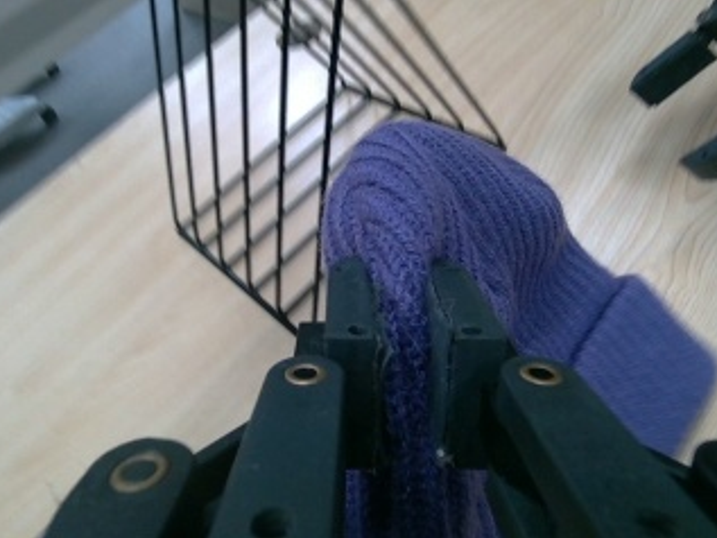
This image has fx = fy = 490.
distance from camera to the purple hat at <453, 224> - 12.2 cm
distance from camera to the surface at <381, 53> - 44.0 cm
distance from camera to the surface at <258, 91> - 45.0 cm
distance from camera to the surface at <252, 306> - 31.9 cm
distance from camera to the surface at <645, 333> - 23.2 cm
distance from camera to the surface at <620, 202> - 29.9 cm
